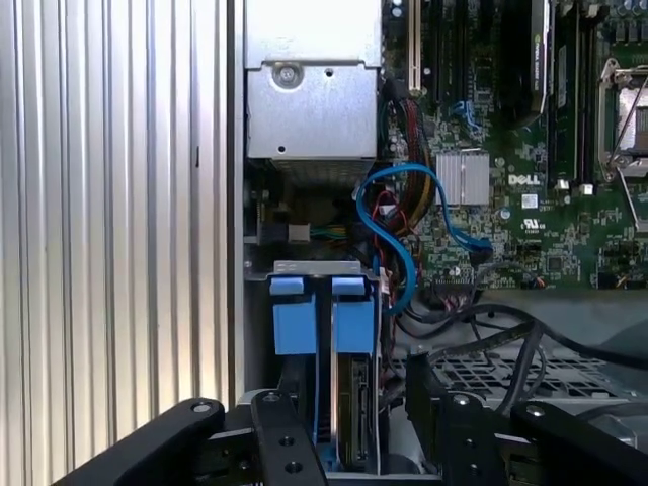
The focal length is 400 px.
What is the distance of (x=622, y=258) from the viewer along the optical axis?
0.338 m

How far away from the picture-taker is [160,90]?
0.349m

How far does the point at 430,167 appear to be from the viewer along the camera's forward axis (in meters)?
0.268

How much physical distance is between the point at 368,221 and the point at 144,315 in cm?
22.5

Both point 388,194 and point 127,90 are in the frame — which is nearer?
point 388,194

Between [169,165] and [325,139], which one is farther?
[169,165]

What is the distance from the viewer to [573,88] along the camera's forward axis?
1.023 ft

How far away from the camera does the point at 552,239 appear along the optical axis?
1.114 feet

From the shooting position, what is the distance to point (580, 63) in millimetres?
315

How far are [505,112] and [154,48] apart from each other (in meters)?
0.300

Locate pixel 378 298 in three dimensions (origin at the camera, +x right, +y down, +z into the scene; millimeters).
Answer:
(28, 26, 207)

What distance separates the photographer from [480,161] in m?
0.326

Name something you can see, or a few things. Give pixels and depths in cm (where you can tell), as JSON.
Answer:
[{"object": "disk", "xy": [356, 447], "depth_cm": 21.1}, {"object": "motherboard", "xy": [505, 127]}, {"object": "perforated metal panel", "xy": [495, 374], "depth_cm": 30.9}, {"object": "blue cable", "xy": [437, 184]}]

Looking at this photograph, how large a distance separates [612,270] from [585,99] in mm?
145

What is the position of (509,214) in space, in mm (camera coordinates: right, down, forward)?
(154, -28, 330)

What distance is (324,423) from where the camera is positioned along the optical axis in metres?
0.229

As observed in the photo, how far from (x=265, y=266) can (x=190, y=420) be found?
0.121 m

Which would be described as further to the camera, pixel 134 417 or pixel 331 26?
pixel 134 417
